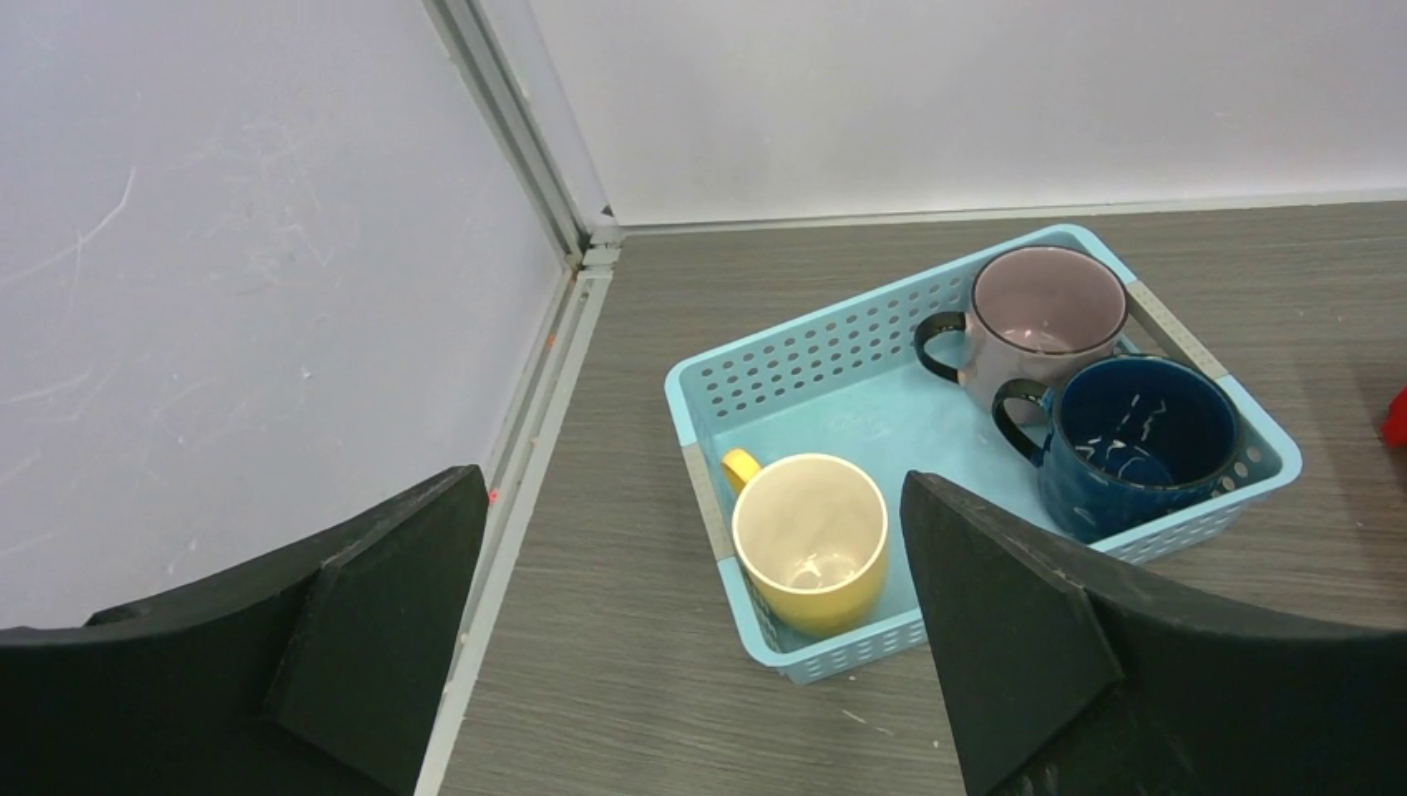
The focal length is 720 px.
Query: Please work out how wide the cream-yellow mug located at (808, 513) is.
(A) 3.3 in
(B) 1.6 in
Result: A
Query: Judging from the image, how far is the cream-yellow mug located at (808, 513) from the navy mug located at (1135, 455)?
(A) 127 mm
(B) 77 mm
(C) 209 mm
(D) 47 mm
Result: C
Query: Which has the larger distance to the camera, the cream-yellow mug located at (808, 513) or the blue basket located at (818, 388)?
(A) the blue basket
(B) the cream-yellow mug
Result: A
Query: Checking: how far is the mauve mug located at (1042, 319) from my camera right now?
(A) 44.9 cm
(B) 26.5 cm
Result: A
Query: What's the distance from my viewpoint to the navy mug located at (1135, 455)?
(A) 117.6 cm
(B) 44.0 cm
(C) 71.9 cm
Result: B
